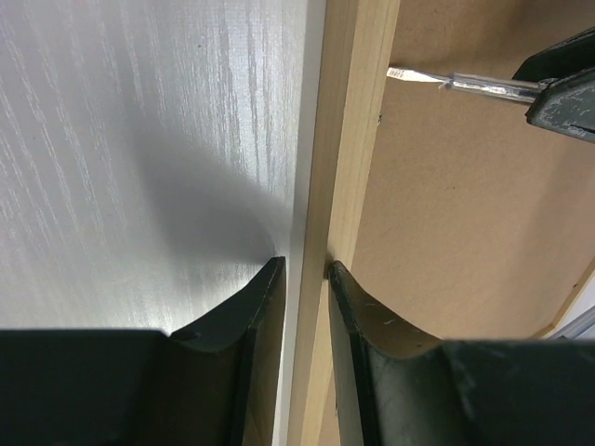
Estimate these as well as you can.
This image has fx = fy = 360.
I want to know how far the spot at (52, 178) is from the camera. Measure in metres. 0.093 metres
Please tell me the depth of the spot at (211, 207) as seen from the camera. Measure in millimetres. 122 millimetres
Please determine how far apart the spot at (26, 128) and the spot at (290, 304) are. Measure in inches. 4.6 inches
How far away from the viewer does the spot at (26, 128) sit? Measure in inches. 3.4 inches
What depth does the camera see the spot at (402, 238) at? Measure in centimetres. 18.4 centimetres
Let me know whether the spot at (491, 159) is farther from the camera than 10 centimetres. yes
